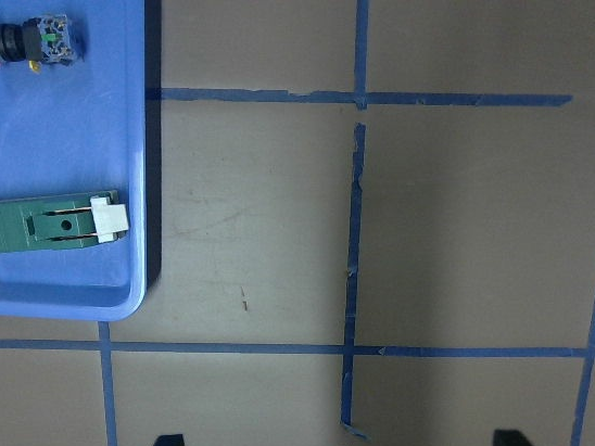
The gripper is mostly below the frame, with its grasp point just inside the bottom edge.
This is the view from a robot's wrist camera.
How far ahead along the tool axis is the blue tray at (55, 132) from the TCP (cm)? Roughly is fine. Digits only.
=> 30
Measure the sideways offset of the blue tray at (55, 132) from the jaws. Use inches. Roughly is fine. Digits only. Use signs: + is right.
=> -9
